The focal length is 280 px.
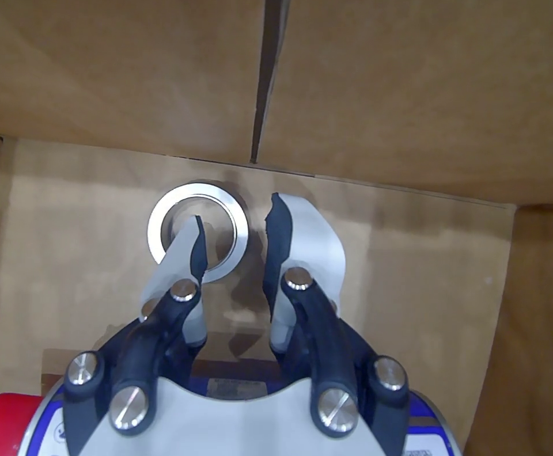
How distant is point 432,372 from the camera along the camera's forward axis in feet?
0.520

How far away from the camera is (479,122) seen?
2.76 inches

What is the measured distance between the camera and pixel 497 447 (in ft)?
0.487

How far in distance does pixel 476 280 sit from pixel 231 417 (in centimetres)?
15.7

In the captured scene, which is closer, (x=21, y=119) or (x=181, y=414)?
(x=181, y=414)

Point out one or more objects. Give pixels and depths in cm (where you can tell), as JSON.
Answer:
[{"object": "box", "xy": [57, 40], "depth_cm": 4.9}, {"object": "ring", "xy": [231, 212]}]

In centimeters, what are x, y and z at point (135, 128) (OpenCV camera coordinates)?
(-5.7, -4.0, 10.2)

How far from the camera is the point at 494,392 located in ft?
0.516

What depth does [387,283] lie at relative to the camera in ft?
0.505

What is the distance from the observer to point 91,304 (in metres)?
0.137

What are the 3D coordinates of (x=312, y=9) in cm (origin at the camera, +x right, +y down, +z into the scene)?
(0.6, -3.4, 4.0)

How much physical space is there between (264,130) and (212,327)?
4.11 inches

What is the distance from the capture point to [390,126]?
0.260 feet

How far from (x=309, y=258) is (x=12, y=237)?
0.537 feet

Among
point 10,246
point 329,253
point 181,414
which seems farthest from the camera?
point 10,246

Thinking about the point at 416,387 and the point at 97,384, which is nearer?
the point at 97,384

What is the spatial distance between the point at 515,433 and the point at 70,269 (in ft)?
0.816

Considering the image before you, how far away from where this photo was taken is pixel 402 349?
0.511ft
